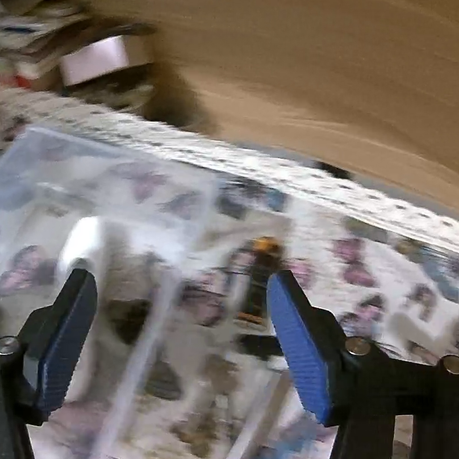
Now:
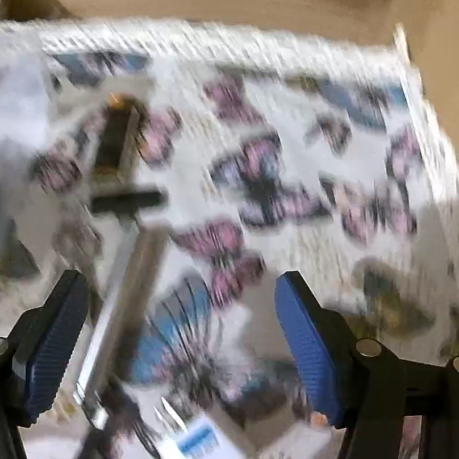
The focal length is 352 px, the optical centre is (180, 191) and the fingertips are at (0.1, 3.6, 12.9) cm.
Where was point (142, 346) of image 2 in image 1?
out of view
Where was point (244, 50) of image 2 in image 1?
[367, 205]
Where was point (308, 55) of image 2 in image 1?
[416, 219]
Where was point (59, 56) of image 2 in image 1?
[207, 174]
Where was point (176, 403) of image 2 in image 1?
out of view
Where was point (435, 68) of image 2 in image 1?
out of view
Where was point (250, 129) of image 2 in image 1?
[362, 289]
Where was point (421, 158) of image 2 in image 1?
out of view
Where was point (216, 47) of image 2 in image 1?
[344, 196]
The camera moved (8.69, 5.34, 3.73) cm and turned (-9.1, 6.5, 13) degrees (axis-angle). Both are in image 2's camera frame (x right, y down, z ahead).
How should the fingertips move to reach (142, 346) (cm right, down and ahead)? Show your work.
In image 1: out of view, so can't triangulate
Depth by eye ≈ 16.9 cm
Right of the camera ≈ -1.9 cm
Down from the camera ≈ 8.0 cm
Offset = (right, down, depth) - fingertips = (-1.9, 8.0, 16.9) - (0.1, 3.6, 12.9) = (-2.0, 4.4, 4.0) cm
Is that point where the fingertips would close? no
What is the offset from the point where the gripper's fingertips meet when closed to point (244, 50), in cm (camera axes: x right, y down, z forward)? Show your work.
In image 1: (367, 205)
Lens distortion: too large to triangulate
Depth by eye ≈ 29.2 cm
Right of the camera ≈ 5.7 cm
Down from the camera ≈ -12.6 cm
Offset = (right, down, depth) - fingertips = (5.7, -12.6, 29.2) - (0.1, 3.6, 12.9) = (5.6, -16.2, 16.3) cm
Is that point where the fingertips would close? no
